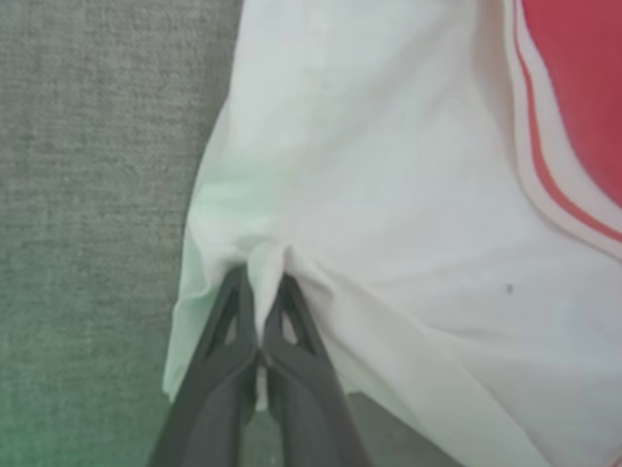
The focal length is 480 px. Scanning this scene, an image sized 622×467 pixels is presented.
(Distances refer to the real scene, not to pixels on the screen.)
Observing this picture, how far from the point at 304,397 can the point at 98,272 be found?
0.159 ft

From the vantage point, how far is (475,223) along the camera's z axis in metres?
0.123

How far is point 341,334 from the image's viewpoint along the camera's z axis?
4.03 inches

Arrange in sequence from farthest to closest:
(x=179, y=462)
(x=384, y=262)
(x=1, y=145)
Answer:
1. (x=384, y=262)
2. (x=1, y=145)
3. (x=179, y=462)

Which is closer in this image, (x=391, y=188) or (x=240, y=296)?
(x=240, y=296)

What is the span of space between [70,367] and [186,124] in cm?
5.3

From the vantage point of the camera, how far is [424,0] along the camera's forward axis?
0.111 meters

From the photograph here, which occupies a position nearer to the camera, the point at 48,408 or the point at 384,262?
the point at 48,408

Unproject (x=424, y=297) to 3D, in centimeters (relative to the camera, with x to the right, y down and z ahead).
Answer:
(2.6, 1.4, 11.5)

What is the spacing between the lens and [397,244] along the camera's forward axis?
115 mm

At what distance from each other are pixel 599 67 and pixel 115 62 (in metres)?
0.127

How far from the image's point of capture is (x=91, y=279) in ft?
0.299

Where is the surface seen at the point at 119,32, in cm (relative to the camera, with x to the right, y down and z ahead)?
(-4.0, -4.2, 9.5)

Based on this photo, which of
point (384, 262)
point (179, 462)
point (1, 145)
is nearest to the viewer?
point (179, 462)

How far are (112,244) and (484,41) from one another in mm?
102

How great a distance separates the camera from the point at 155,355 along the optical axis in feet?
0.310

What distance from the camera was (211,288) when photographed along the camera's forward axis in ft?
0.310

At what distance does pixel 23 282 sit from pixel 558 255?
4.85 inches

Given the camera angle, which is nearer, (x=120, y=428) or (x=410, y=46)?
(x=120, y=428)

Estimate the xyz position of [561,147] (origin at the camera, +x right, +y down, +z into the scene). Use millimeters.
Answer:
(64, -22, 129)

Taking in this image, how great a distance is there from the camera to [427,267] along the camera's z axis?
0.117 metres

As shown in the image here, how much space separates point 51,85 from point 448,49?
9.1 cm

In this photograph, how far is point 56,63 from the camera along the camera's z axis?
91 mm
